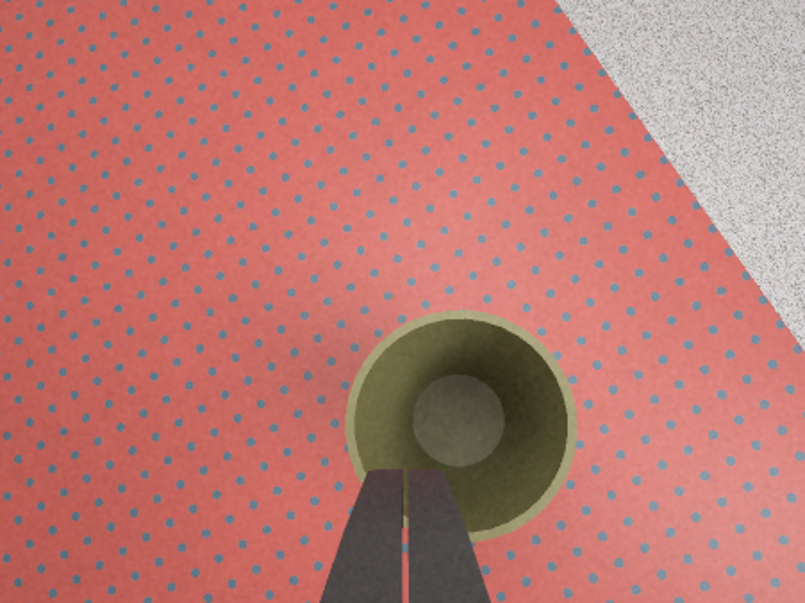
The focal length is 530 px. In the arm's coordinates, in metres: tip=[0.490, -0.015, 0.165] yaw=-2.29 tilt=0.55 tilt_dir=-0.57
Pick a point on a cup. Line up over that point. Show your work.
Cup: at (466, 416)
Spot straight below the gripper: (437, 439)
Gap right in the image ≈ 0.015 m
Gap up in the image ≈ 0.012 m
Image right, in the arm's axes = (cos(yaw), sin(yaw)) = (cos(-2.29), sin(-2.29)) = (-0.659, -0.752)
Image up, in the arm's axes = (-sin(yaw), cos(yaw)) = (0.752, -0.659)
Move = gap right · image right + gap up · image up = 0.015 · (-0.659, -0.752) + 0.012 · (0.752, -0.659) = (-0.001, -0.019) m
Target = tip + move = (0.490, -0.015) + (-0.001, -0.019) = (0.489, -0.034) m
Length of the move = √((-0.001)² + (-0.019)²) = 0.019 m
Already lined up (within 0.02 m)? 0.019 < 0.02, so yes
